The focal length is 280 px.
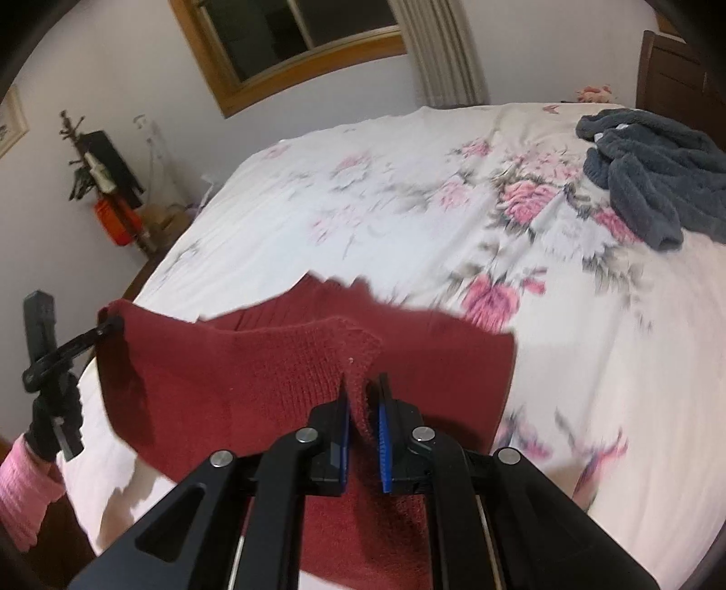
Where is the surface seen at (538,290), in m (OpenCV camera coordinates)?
(0.230, -0.025, 0.315)

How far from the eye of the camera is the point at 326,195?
0.707m

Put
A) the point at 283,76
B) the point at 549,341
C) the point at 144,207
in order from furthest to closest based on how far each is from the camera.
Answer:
the point at 144,207 > the point at 283,76 > the point at 549,341

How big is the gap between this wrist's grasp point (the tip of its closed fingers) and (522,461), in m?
0.082

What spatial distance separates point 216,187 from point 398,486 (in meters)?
2.546

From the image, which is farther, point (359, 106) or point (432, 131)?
point (359, 106)

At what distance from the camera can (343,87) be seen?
4.286 feet

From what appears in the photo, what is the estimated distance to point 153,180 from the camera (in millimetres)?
1818

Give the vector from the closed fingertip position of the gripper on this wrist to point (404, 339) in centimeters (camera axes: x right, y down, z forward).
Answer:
(4.9, 0.1, 20.9)

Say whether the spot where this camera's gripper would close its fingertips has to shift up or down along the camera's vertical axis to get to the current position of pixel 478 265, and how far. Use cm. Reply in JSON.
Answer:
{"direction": "up", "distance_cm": 10.1}

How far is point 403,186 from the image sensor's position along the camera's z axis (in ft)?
2.000

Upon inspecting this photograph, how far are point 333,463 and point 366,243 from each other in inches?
18.77

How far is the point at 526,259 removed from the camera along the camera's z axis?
1.153ft

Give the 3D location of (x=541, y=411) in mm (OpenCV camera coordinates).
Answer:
(181, 104, 228)

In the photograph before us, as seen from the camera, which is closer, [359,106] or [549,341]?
[549,341]

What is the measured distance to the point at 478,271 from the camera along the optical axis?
0.374 m

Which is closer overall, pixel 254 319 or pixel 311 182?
pixel 254 319

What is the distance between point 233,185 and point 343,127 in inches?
21.39

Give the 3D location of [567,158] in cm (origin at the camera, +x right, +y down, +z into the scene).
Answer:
(51.0, -37.9, 48.1)

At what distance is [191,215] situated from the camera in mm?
2126

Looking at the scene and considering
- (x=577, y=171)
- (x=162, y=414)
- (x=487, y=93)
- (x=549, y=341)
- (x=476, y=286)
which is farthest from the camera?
(x=487, y=93)

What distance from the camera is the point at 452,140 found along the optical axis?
0.701 metres

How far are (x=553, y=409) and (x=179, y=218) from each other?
2.746 meters

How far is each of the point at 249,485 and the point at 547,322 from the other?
0.340 meters

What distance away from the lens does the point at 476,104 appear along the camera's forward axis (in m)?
1.127

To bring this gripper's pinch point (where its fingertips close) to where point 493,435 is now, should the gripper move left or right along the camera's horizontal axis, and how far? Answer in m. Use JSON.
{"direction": "right", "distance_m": 0.126}

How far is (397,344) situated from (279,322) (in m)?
0.205
